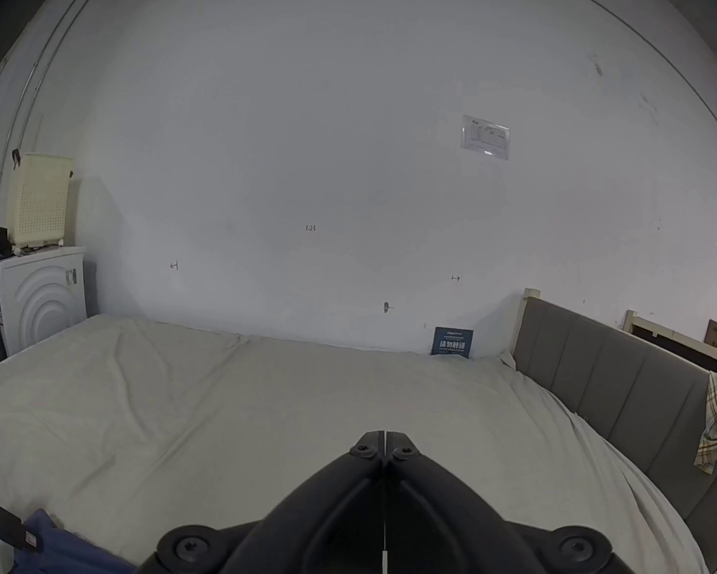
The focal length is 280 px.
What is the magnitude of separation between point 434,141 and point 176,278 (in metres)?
1.270

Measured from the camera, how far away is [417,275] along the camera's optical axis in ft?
3.667

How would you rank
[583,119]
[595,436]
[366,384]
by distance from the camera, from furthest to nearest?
[583,119]
[366,384]
[595,436]

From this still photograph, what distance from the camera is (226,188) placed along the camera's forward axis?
1.078 metres

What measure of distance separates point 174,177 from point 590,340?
1718 mm

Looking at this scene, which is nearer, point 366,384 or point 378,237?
point 366,384

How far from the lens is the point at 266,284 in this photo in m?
1.130

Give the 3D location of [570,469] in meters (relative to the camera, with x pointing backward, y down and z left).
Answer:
(-0.394, 0.387, -0.454)

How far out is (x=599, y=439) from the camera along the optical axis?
0.443 metres

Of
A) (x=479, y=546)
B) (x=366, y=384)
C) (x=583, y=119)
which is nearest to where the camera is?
(x=479, y=546)

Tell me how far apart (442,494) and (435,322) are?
3.700 ft

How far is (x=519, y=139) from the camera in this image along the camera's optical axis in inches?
40.06

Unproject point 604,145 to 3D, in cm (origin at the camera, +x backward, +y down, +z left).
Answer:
(-98.7, -81.6, -127.6)

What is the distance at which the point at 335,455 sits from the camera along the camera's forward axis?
19.18 inches

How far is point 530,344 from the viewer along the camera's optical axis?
0.928 meters

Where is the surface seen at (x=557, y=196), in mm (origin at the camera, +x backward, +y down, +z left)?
(-1049, -450, -909)

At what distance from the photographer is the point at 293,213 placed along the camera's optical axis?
42.92 inches

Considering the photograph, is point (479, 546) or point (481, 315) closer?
point (479, 546)

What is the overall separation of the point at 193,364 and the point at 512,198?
4.484 feet

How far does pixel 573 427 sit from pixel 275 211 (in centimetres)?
126.0

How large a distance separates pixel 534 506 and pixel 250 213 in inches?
50.68

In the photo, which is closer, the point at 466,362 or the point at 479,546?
the point at 479,546

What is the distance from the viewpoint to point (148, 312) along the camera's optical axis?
3.796 ft
